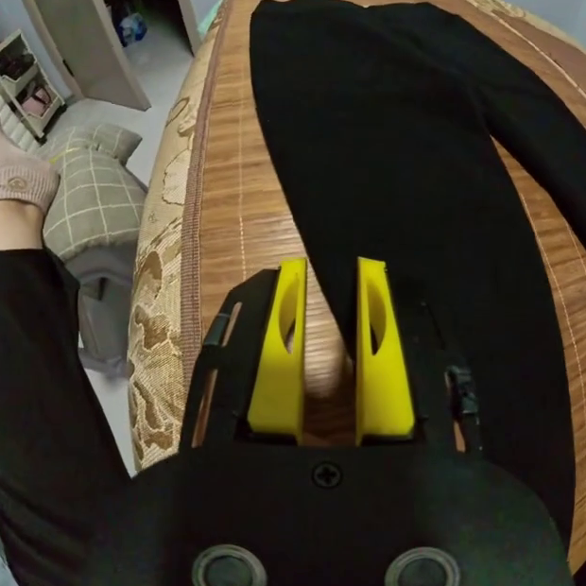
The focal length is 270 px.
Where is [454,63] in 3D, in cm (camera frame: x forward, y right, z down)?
(25.3, 23.2, -34.1)

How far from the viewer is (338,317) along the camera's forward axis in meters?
0.189

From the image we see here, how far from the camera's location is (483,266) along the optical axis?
0.186 m

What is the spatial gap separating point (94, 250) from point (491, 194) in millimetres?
483

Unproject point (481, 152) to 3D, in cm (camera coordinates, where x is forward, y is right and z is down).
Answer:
(21.2, 20.0, -14.9)

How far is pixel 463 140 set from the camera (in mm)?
217

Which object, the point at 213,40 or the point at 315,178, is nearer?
the point at 315,178

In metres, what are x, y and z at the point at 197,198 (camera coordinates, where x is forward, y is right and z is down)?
(0.226, -0.089, -0.083)

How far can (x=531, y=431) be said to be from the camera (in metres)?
0.156

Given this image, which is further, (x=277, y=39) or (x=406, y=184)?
(x=277, y=39)

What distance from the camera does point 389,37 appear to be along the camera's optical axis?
273 millimetres

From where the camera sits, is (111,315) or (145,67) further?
(145,67)

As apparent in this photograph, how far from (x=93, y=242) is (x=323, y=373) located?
0.334 m

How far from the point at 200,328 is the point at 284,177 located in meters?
0.146

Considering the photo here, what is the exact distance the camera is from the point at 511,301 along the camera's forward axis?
176 millimetres

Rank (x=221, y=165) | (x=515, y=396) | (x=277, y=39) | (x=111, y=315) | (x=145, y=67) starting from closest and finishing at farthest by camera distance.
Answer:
(x=515, y=396) < (x=221, y=165) < (x=277, y=39) < (x=111, y=315) < (x=145, y=67)

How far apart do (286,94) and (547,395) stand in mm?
417

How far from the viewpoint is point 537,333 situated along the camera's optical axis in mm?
173

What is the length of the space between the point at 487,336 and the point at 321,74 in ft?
1.117

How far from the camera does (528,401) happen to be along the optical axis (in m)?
0.164

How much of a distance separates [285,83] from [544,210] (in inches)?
13.58

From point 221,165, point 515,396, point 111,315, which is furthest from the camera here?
point 111,315

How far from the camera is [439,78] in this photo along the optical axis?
241mm
